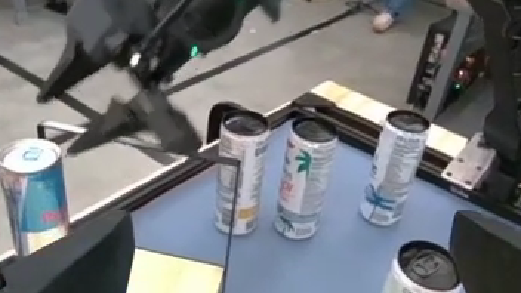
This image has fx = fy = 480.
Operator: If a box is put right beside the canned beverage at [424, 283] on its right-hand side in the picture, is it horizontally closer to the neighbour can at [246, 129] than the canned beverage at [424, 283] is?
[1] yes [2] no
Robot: [2] no
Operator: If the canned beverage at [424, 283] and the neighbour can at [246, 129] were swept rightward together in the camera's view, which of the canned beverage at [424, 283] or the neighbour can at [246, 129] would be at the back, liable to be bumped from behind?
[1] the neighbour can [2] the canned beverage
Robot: [1] the neighbour can
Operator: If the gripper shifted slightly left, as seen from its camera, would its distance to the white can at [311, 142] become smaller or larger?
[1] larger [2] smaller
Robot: [1] larger
